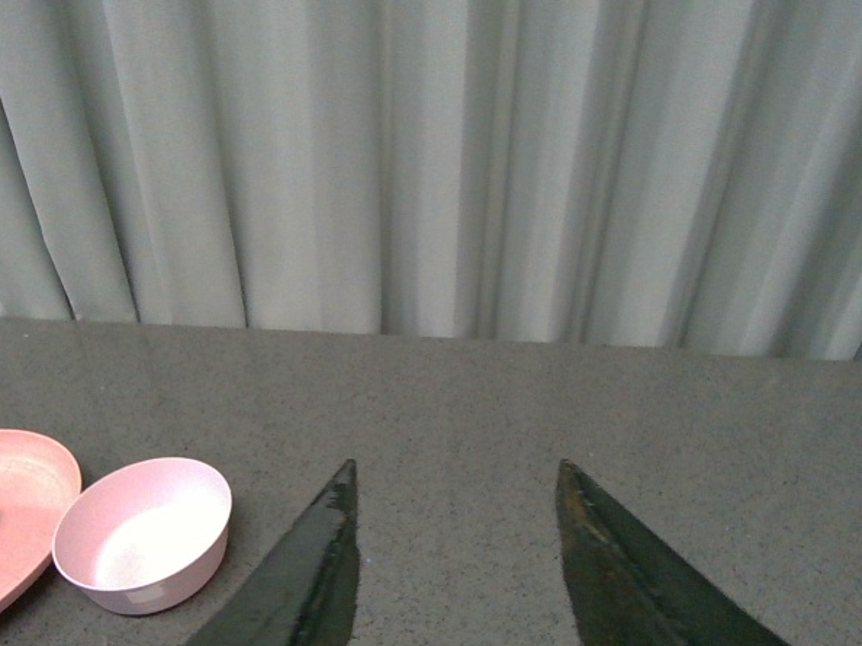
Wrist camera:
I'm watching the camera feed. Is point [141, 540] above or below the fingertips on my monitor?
Point [141, 540] appears below the fingertips in the photo.

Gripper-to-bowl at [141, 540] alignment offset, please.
Translate 20.7 centimetres to the left and 28.4 centimetres down.

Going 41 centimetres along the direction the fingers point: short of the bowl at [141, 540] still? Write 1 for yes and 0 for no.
0

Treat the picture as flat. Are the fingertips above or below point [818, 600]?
The fingertips appear above point [818, 600] in the picture.

